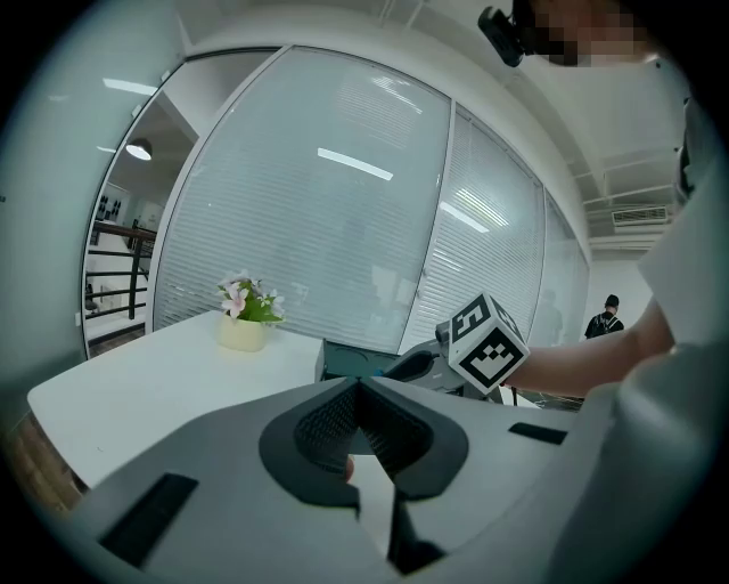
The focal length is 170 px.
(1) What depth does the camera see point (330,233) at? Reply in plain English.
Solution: The camera is 63.2 cm from point (330,233).
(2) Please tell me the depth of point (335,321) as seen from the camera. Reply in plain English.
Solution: I'd estimate 66.9 cm.
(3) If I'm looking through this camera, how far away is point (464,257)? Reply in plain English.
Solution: The depth is 78.5 cm.
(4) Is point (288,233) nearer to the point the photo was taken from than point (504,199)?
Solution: yes
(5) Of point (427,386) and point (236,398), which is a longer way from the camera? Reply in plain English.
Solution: The more distant is point (236,398).
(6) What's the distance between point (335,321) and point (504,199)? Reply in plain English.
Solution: I'd say 125.5 cm.
